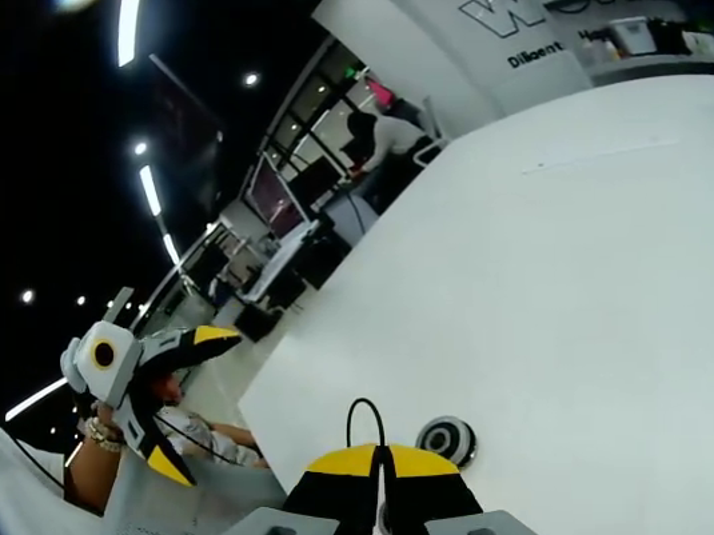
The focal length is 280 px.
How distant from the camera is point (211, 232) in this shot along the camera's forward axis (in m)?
5.064

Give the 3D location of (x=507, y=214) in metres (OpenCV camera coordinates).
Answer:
(0.206, -0.080, 0.348)

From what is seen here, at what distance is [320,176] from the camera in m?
2.835

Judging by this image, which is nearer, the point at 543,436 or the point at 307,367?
the point at 543,436

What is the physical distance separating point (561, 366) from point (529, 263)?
0.128 m

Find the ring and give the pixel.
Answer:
[354,420]

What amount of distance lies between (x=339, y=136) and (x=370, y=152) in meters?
1.872

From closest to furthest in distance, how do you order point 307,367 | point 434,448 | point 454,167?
point 434,448, point 307,367, point 454,167

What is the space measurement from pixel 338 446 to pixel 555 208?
1.206 ft

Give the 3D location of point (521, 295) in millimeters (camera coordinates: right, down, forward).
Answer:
(150, 22, 226)

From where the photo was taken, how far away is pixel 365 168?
7.118ft

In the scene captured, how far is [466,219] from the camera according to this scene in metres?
0.421

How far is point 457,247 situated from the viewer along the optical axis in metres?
0.375

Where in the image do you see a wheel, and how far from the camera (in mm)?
(446, 438), 151 mm

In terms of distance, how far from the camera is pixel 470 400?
7.21 inches

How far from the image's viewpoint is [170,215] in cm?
393.9

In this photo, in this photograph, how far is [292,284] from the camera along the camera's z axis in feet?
12.030

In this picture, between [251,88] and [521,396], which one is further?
[251,88]

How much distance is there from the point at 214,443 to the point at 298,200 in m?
0.718
